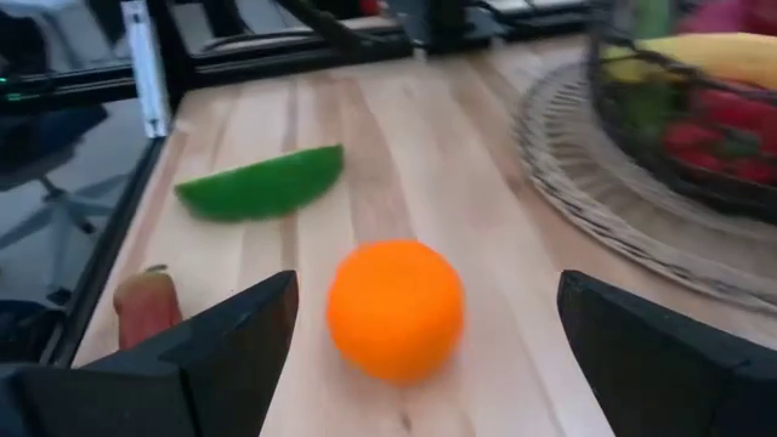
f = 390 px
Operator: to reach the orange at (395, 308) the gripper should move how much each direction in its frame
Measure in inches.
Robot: It's 0.3 inches to the left, 2.0 inches down and 2.7 inches forward.
